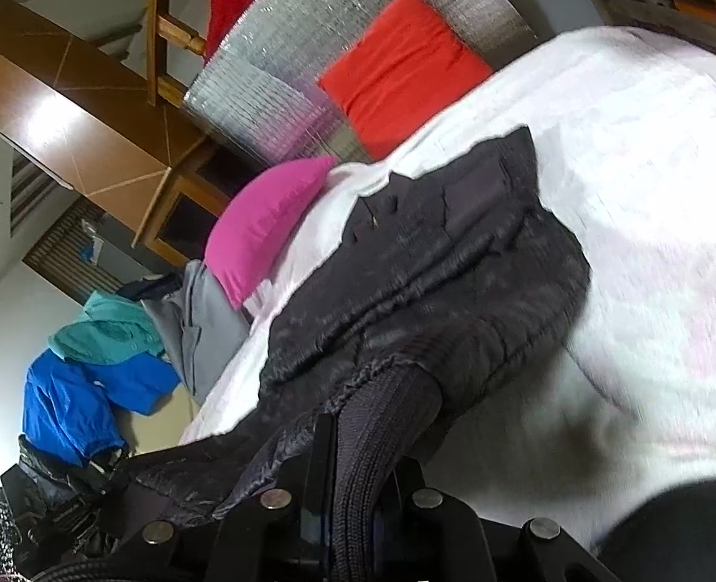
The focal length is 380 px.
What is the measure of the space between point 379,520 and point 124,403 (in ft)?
3.343

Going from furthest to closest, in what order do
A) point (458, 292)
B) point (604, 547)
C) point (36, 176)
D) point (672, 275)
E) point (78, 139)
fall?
point (36, 176) → point (78, 139) → point (458, 292) → point (672, 275) → point (604, 547)

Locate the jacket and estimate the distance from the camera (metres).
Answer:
[437, 271], 0.346 metres

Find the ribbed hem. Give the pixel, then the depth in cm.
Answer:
(368, 444), 9.6 cm

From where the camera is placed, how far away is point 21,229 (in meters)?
2.977

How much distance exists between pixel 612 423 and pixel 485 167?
0.981ft

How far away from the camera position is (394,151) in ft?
2.693

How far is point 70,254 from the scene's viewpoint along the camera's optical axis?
3.725 m

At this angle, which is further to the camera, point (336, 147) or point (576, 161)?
point (336, 147)

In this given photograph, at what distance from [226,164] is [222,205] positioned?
0.571ft

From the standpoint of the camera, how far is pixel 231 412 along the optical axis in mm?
684

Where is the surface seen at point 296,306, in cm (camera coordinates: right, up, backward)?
(-9.2, -2.3, -57.2)

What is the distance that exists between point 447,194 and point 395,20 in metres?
0.684

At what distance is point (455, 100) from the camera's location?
2.516 feet

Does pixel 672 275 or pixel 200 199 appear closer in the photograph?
pixel 672 275

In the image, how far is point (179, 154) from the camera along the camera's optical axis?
1112mm

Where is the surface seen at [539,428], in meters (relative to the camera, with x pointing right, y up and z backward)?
(0.130, -0.094, -0.237)

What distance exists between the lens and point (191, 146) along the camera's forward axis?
1.153 meters

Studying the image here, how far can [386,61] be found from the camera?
33.28 inches
